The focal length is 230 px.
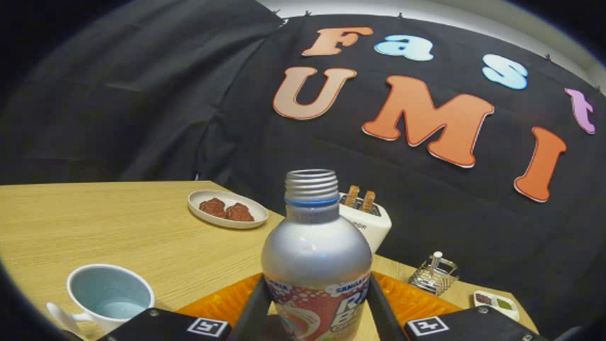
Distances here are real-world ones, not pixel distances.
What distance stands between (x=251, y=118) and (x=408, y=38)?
678 mm

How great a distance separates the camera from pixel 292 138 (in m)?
0.821

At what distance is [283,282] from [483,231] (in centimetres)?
73.5

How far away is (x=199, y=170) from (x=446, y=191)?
0.886 metres

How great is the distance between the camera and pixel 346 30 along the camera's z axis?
73.6 centimetres

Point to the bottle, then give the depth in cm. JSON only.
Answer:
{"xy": [317, 266], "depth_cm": 10.0}

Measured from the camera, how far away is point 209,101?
82.1 centimetres

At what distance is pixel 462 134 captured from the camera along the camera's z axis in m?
0.582

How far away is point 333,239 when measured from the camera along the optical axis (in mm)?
108

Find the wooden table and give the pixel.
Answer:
[86, 230]

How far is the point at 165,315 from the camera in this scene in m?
0.067

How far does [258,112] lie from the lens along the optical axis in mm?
859

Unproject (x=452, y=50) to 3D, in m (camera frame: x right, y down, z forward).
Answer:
(0.501, -0.501, 0.577)

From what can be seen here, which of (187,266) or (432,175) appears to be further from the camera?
(432,175)

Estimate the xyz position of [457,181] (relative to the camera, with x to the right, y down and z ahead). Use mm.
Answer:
(461, 24, 590)

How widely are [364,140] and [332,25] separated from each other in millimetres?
569

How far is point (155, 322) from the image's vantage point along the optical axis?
59 millimetres

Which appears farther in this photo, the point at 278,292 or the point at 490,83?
the point at 490,83

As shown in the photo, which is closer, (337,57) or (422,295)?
(422,295)
